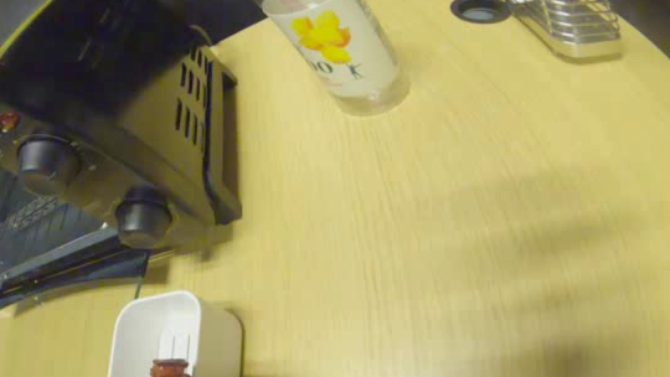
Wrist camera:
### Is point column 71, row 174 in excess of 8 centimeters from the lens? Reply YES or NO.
YES

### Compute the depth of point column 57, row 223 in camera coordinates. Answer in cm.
about 31.6 centimeters

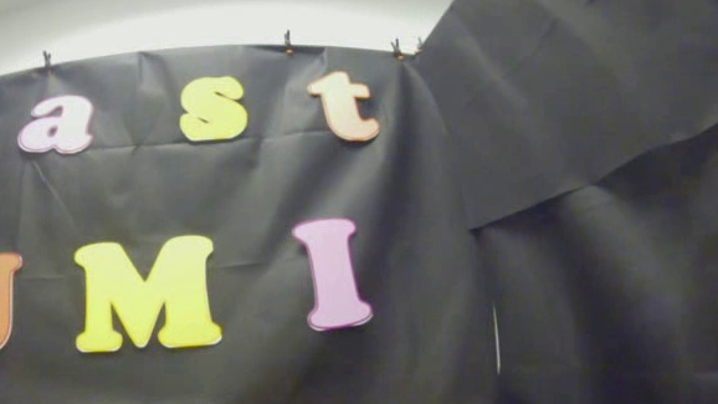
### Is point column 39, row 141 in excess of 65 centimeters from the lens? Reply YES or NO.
YES

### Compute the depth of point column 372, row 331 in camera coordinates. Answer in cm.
about 93.8 centimeters

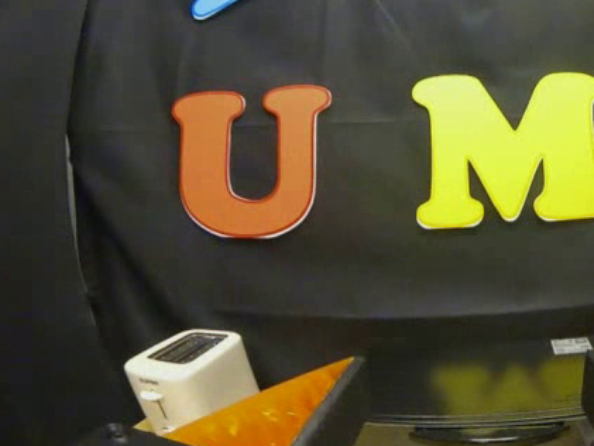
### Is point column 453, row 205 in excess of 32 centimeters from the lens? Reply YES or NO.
YES

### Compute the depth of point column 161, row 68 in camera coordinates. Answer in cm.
about 83.3 centimeters

